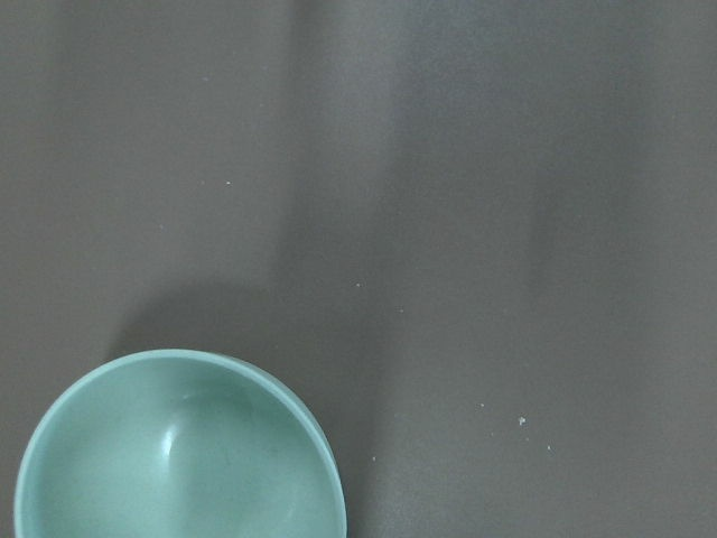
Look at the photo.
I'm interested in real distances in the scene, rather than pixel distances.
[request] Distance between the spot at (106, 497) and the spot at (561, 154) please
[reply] Approx. 268 mm.
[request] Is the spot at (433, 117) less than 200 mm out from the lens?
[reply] No.
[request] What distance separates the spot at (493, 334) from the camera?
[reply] Approx. 247 mm.
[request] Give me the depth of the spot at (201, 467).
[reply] Approx. 257 mm.
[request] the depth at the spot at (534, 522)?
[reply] Approx. 246 mm.
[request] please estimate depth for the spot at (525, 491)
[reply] Approx. 246 mm.
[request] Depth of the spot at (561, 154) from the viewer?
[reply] Approx. 243 mm.
